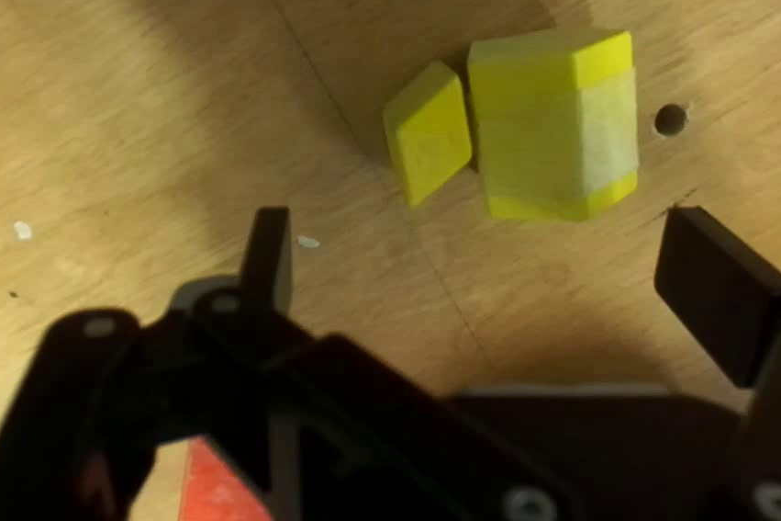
> what is distance of the chunky faceted yellow block seen at (551, 126) to the camera
approximately 6.1 in
> Can I get the width of the thin yellow diamond-shaped block seen at (434, 140)?
approximately 0.9 in
